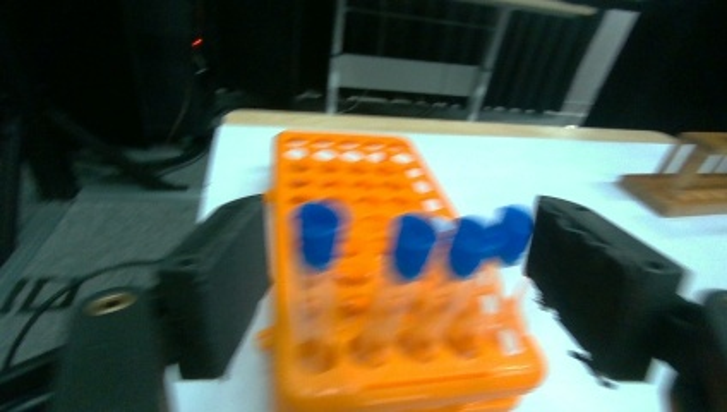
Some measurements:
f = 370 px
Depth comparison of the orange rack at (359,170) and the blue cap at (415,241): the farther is the orange rack.
